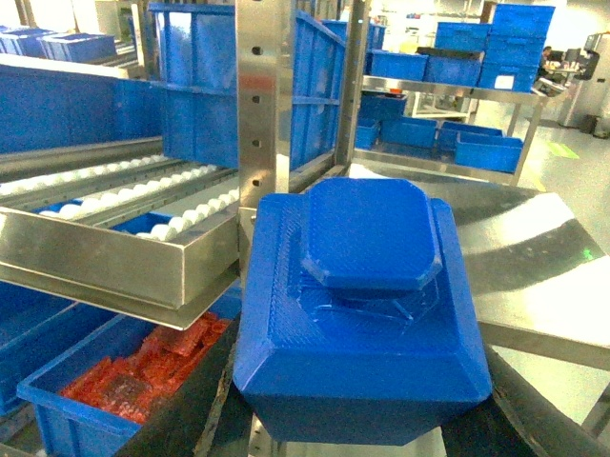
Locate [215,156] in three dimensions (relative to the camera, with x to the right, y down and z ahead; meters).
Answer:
(-0.225, -0.186, 0.887)

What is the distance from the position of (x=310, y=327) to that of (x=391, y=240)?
0.066 ft

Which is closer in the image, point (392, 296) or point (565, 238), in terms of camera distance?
point (392, 296)

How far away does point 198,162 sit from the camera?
0.917 m

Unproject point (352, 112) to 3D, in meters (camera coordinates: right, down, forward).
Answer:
(0.103, -0.335, 1.036)

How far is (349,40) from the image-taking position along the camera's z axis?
3.102 feet

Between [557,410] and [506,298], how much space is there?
56.9 centimetres

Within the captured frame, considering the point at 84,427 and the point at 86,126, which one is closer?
the point at 84,427

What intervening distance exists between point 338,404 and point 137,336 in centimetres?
102.3

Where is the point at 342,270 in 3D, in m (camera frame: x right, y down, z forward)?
(0.005, 0.005, 0.061)

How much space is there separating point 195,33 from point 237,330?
2.878ft

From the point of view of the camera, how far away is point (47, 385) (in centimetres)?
72.4

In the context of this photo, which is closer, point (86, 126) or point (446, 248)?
point (446, 248)

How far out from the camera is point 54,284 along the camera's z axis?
17.56 inches

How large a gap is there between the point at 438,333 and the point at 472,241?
730 mm

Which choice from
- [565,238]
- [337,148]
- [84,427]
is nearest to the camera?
[84,427]

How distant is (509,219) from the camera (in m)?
0.843

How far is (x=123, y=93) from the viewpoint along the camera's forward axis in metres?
0.951

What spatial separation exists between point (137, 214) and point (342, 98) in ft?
2.074

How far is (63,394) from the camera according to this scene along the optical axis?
0.750 metres

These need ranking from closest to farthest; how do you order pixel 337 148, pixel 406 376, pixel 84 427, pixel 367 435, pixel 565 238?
pixel 406 376, pixel 367 435, pixel 84 427, pixel 565 238, pixel 337 148

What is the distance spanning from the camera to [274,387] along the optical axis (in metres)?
0.066

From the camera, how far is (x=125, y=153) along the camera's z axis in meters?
0.912
